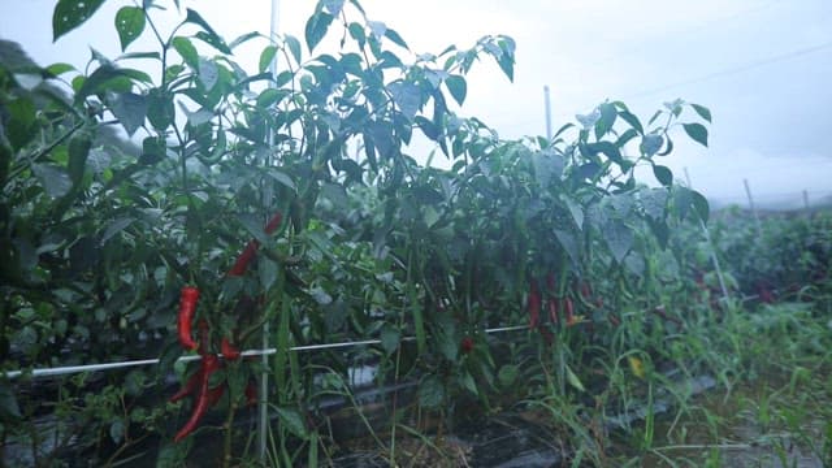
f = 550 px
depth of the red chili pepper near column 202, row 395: 797 millimeters
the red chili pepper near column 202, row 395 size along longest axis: 135 millimeters
